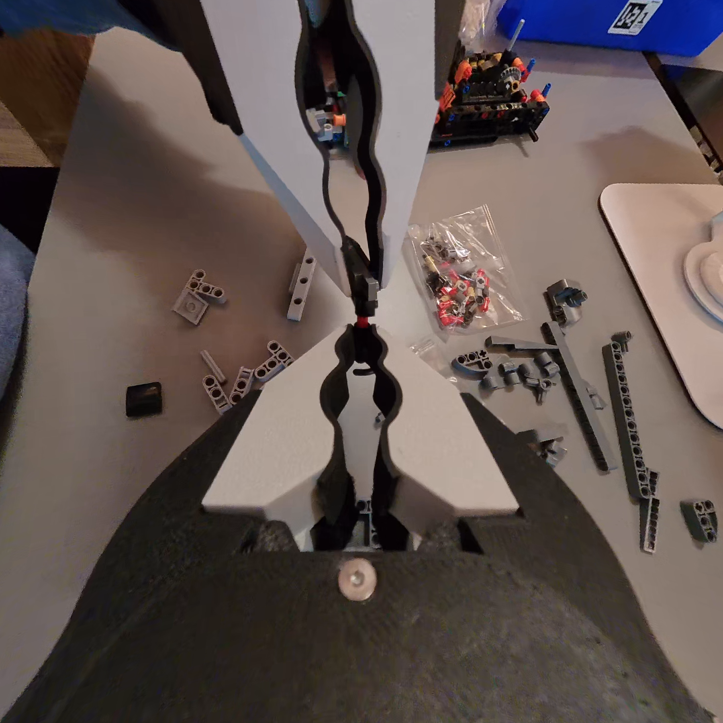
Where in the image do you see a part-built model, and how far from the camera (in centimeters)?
(489,104), 27.6 centimeters

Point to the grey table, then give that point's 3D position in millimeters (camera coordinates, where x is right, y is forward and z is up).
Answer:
(142, 204), at (-153, 224, 110)

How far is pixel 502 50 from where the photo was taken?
34.9 centimetres

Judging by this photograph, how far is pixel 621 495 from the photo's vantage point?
20.4 centimetres

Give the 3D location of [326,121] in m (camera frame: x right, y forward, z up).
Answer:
(-0.028, 0.257, 0.193)

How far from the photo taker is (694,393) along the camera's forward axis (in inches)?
9.14

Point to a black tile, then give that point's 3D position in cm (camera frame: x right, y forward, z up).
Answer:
[143, 398], at (-12.0, 17.9, -2.0)

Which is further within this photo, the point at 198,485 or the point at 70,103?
the point at 70,103

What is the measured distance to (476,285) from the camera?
233 mm

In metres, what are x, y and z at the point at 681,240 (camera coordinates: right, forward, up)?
(0.281, 0.283, 0.106)

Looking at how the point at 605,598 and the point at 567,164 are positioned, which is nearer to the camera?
the point at 605,598

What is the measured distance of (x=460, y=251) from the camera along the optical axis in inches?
9.33

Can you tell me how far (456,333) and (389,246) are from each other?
4.69 inches

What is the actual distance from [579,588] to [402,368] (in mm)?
65

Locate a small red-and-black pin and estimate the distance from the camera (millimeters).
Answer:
[362,321], 135 millimeters

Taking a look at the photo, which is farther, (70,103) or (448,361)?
(70,103)

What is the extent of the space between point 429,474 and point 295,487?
2.8 cm

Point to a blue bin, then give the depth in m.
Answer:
[601,8], 0.336 m

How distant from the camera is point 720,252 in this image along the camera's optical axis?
0.895ft

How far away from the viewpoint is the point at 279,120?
96 mm

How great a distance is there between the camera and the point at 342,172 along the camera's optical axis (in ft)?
0.853

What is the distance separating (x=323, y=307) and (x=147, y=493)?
166 millimetres
